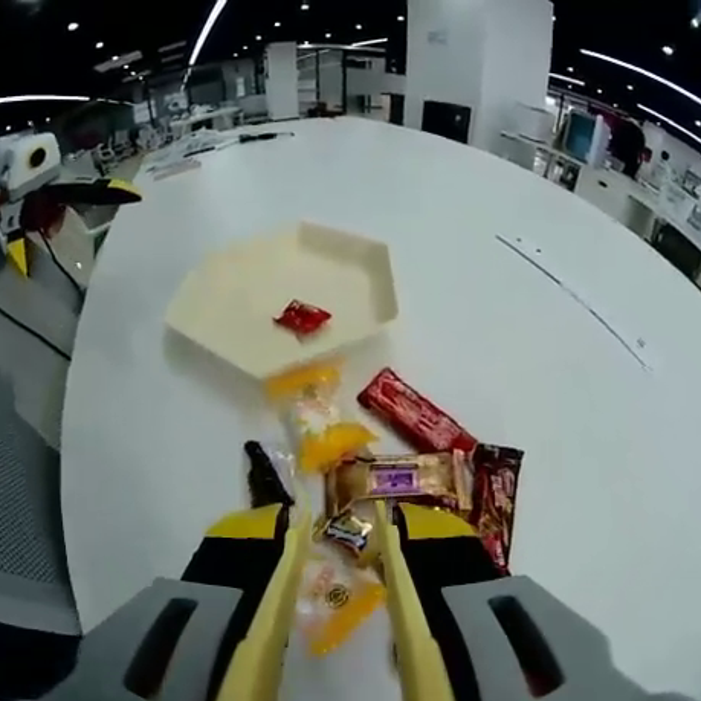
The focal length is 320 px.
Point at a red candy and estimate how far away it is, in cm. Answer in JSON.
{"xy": [417, 420], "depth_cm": 20.6}
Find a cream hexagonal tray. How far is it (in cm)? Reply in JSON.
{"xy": [223, 306], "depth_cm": 29.5}
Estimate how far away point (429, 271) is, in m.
0.34
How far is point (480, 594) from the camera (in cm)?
5.5
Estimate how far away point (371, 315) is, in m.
0.28
